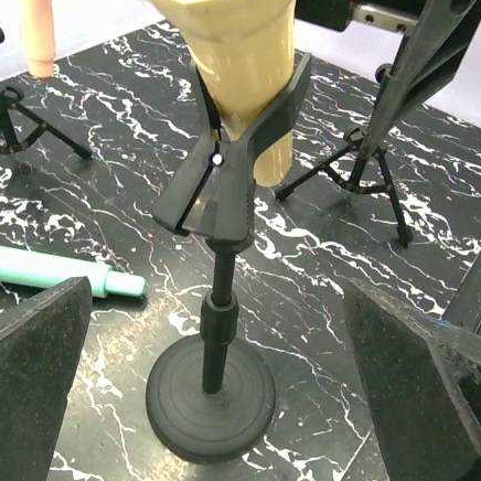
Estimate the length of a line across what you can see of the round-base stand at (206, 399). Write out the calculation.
Physical span ≈ 10.6 cm
Edge pixels: (147, 399), (275, 399)
Span in the image = 275 - 147 = 128 px
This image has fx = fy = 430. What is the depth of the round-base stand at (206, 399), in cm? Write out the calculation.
Depth = focal length * physical span / span in the image = 430 * 10.6 / 128 = 35.6 cm
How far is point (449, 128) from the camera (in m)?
0.67
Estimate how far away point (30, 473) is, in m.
0.10
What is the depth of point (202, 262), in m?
0.47
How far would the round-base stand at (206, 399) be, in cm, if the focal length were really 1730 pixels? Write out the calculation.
Depth = focal length * physical span / span in the image = 1730 * 10.6 / 128 = 143.3 cm
